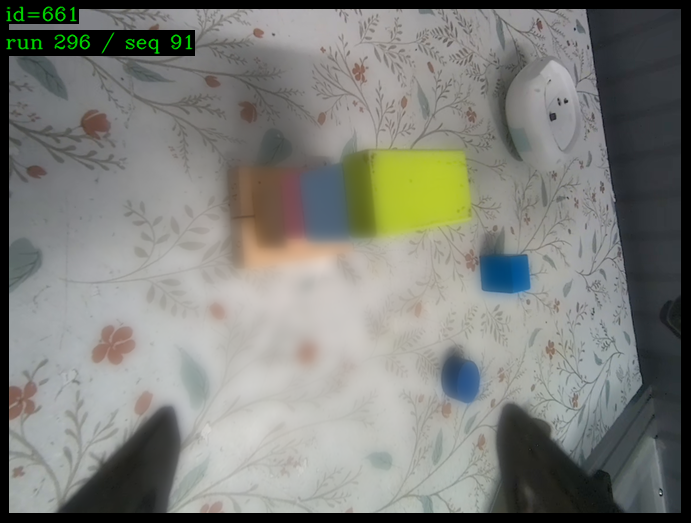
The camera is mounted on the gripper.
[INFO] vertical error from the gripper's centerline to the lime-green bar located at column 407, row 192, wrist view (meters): up by 0.024
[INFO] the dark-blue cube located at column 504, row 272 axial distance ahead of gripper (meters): 0.214
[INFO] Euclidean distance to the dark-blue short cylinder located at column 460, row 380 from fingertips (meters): 0.239
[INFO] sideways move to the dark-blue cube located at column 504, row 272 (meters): right by 0.147
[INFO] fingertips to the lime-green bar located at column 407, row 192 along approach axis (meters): 0.074
